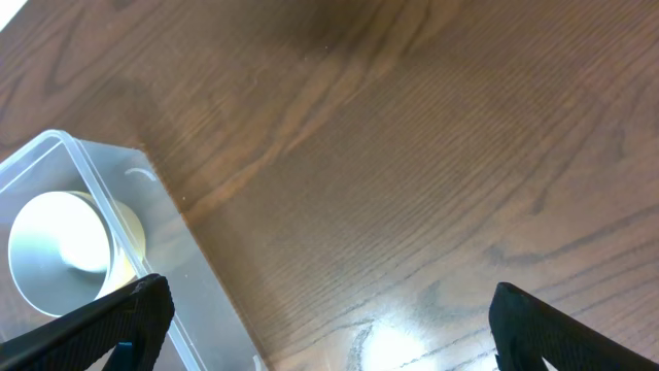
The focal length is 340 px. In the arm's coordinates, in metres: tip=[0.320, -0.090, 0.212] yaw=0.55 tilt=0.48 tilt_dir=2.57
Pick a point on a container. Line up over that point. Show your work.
Container: at (60, 163)
Spot straight below the gripper: (380, 220)
Error right in the picture ≈ -0.294 m
Error up in the picture ≈ 0.052 m
Picture right, in the arm's axes = (cos(yaw), sin(yaw)) = (cos(0.55), sin(0.55)) = (0.853, 0.523)
Picture up, in the arm's axes = (-sin(yaw), cos(yaw)) = (-0.523, 0.853)
Move = error right × picture right + error up × picture up = -0.294 × (0.853, 0.523) + 0.052 × (-0.523, 0.853) = (-0.278, -0.109) m
Target = tip + move = (0.320, -0.090) + (-0.278, -0.109) = (0.042, -0.199) m
Length of the move = √((-0.278)² + (-0.109)²) = 0.299 m
Lined up before moving (within 0.02 m)? 0.299 ≥ 0.02, so no
